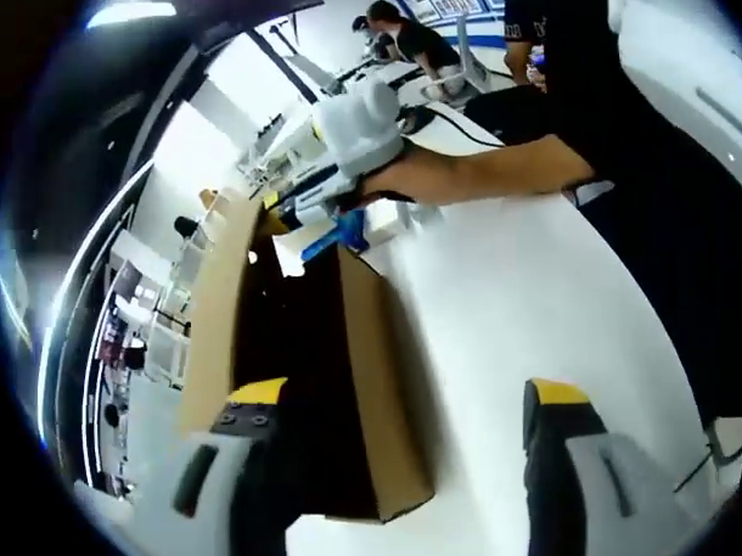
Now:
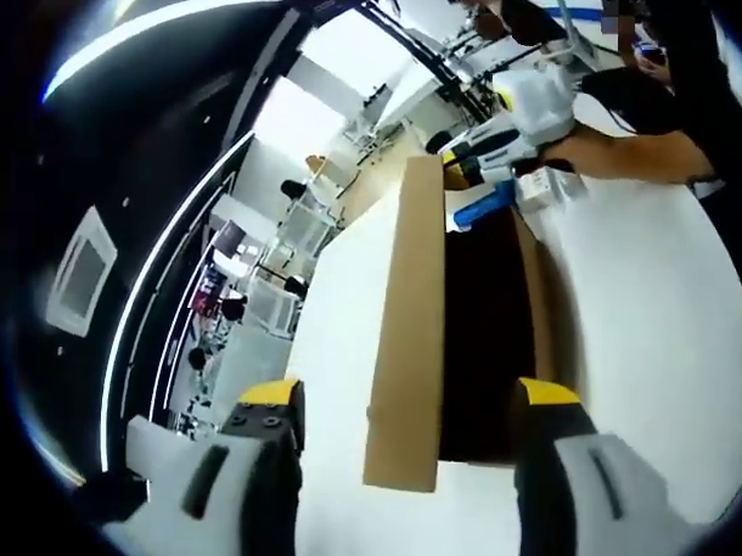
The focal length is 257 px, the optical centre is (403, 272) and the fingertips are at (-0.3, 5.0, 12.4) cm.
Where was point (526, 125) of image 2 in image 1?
[336, 157]
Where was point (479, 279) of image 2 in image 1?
[306, 323]
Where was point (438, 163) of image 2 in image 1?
[255, 207]
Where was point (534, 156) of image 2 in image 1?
[350, 189]
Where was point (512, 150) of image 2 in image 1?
[327, 186]
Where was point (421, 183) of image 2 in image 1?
[234, 229]
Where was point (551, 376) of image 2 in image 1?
[400, 416]
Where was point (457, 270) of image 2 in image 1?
[281, 315]
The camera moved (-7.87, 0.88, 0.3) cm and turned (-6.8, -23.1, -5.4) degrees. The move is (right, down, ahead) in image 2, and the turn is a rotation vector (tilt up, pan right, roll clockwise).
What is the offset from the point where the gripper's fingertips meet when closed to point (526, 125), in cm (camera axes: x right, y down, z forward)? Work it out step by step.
Match in image 1: (336, 157)
Lens distortion: too large to triangulate
Depth by eye ≈ 19.4 cm
Right of the camera ≈ 11.7 cm
Down from the camera ≈ -13.9 cm
Offset = (right, down, depth) - fingertips = (11.7, -13.9, 19.4) - (-0.3, 5.0, 12.4) = (12.0, -18.9, 7.0) cm
Between the fingers? no
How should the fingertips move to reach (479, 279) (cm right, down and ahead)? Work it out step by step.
Match in image 1: (306, 323)
Lens distortion: too large to triangulate
Depth by eye ≈ 27.4 cm
Right of the camera ≈ 8.4 cm
Down from the camera ≈ 0.7 cm
Offset = (right, down, depth) - fingertips = (8.4, 0.7, 27.4) - (-0.3, 5.0, 12.4) = (8.7, -4.3, 15.0) cm
Between the fingers? no
